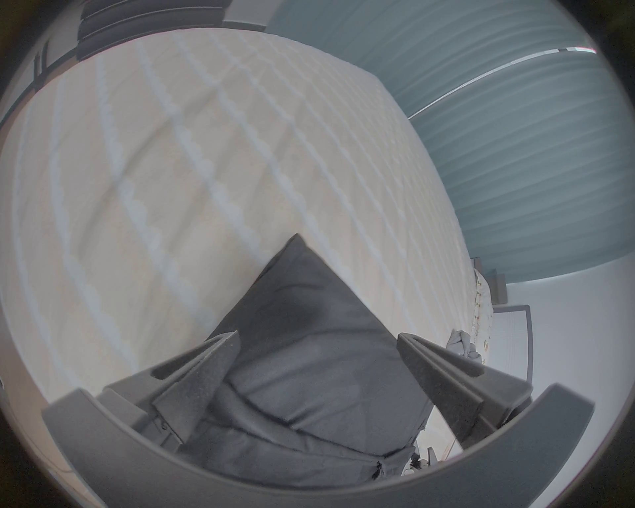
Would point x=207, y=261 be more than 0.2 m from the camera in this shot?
no

